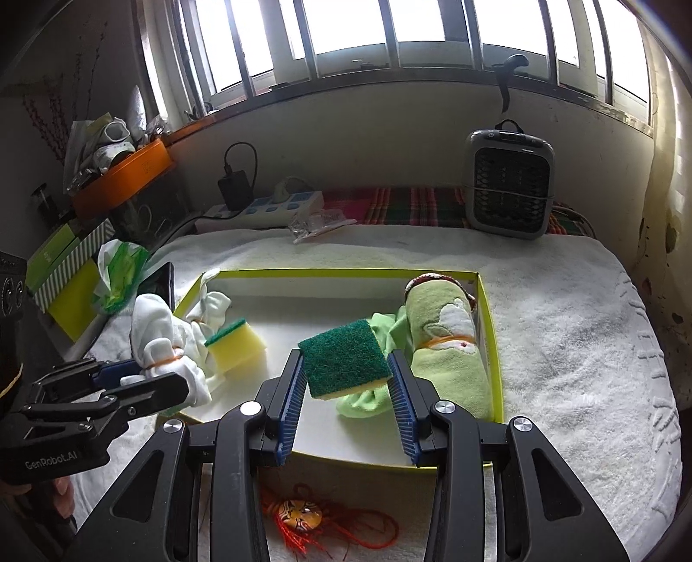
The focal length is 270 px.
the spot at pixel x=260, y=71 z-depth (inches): 18.1
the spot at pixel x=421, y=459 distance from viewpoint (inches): 2.5
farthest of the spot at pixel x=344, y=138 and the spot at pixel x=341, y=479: spot at pixel x=344, y=138
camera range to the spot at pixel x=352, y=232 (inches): 13.2
